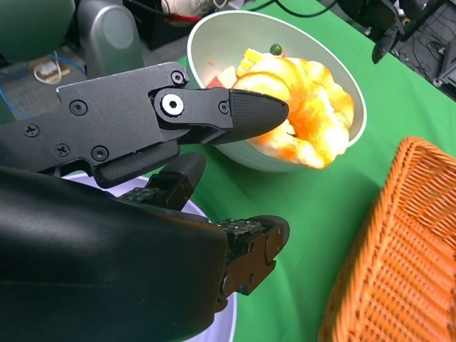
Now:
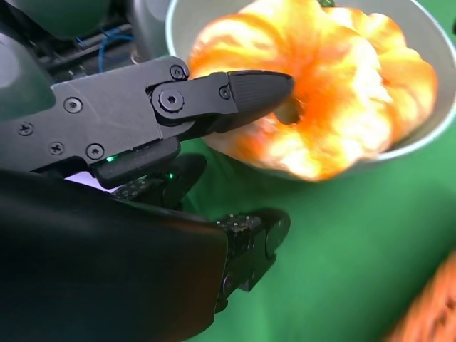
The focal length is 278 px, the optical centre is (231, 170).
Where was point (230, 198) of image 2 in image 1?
[229, 194]
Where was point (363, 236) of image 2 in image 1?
[317, 209]
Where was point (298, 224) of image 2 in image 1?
[277, 206]
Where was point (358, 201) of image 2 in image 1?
[310, 186]
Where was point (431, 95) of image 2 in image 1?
[352, 114]
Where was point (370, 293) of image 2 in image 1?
[329, 244]
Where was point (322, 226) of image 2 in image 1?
[292, 205]
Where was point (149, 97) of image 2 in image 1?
moved
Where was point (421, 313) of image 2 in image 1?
[372, 234]
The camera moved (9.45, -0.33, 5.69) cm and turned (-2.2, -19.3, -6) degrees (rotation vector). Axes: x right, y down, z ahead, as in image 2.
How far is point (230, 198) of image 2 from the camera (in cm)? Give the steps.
Match in image 1: (229, 194)
Lens distortion: small
Corrected for the turn = (229, 194) rotated by (2.2, 19.3, 6) degrees = (324, 189)
Parallax in x = 324 − 230 = 94 px
Pixels from centre = 324 − 231 = 93 px
Depth = (focal length × move right − pixels from centre × move ahead) ÷ parallax = (278 × 9.45 − 93 × 5.69) ÷ 94 = (2627.1 − 529.17) ÷ 94 = 2097.93 ÷ 94 = 22.3 cm
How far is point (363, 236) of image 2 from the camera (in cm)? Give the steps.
Match in image 1: (317, 209)
Lens distortion: small
Corrected for the turn = (317, 209) rotated by (2.2, 19.3, 6) degrees = (430, 220)
Parallax in x = 430 − 363 = 67 px
Pixels from centre = 430 − 231 = 199 px
Depth = (focal length × move right − pixels from centre × move ahead) ÷ parallax = (278 × 9.45 − 199 × 5.69) ÷ 67 = (2627.1 − 1132.31) ÷ 67 = 1494.79 ÷ 67 = 22.3 cm
